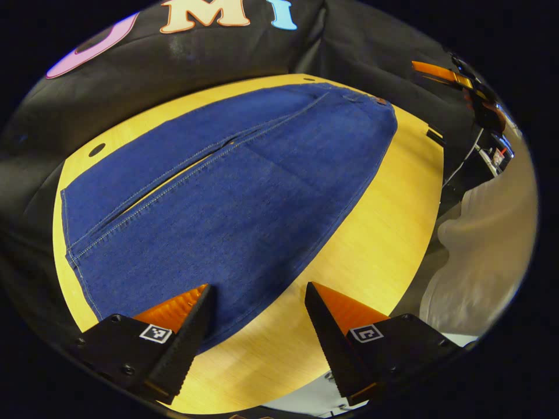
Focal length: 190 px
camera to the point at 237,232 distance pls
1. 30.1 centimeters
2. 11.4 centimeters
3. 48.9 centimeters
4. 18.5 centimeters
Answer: 4. 18.5 centimeters
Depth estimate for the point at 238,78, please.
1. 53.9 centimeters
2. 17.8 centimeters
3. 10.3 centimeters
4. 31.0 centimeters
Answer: 1. 53.9 centimeters
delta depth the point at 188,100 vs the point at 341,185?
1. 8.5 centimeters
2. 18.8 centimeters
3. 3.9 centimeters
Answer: 2. 18.8 centimeters
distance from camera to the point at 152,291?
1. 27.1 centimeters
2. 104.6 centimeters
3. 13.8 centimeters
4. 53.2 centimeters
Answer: 3. 13.8 centimeters
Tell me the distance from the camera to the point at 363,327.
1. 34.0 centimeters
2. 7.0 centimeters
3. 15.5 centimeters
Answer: 2. 7.0 centimeters
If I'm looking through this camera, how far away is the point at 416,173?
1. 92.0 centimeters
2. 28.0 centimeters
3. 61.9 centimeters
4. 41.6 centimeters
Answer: 2. 28.0 centimeters
